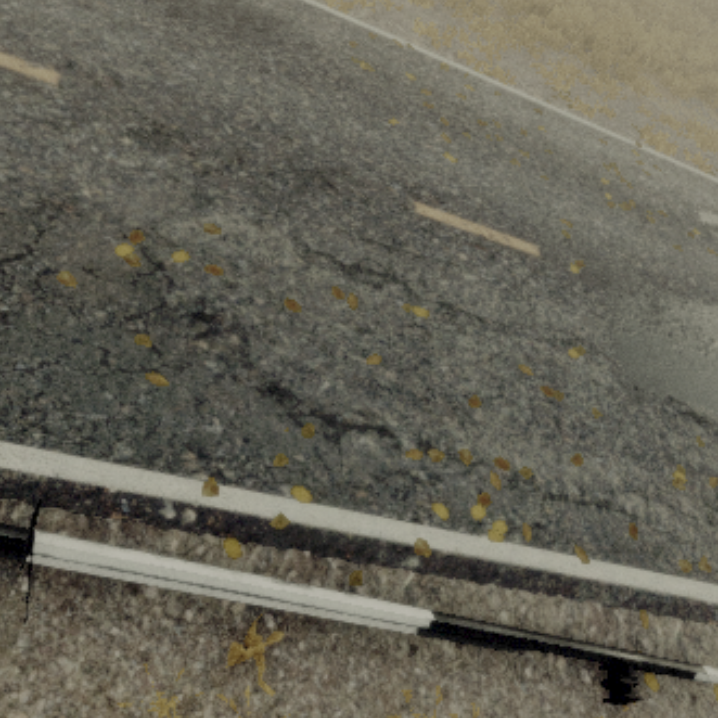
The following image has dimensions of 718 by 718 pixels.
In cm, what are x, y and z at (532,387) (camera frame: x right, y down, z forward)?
(160, 29, 641)

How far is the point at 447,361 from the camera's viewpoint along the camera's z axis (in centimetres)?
616

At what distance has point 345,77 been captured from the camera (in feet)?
27.6

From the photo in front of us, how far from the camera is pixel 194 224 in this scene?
19.3ft

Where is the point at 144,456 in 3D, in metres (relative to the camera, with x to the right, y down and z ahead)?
(-1.42, 0.66, 4.54)

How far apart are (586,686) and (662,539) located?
1624 mm

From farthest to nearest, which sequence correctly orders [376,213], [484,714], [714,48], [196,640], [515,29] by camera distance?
1. [714,48]
2. [515,29]
3. [376,213]
4. [484,714]
5. [196,640]

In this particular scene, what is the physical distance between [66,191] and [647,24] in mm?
13717

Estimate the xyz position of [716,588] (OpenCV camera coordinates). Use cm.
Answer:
(312, 203, 592)

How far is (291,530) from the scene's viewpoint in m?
4.69

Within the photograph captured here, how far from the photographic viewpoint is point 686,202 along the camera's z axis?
10217 mm

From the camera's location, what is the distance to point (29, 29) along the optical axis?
6548mm

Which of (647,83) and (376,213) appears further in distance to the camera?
(647,83)

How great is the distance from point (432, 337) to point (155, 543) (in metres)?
3.07

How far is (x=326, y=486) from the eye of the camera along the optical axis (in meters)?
4.95

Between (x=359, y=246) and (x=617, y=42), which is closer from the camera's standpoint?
(x=359, y=246)

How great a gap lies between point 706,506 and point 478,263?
3195 mm

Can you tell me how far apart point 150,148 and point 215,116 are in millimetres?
928

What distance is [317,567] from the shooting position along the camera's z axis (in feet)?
15.4

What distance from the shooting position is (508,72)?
1068 cm

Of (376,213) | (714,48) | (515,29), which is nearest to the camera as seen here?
(376,213)

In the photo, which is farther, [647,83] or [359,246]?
[647,83]

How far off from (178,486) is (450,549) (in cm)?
203
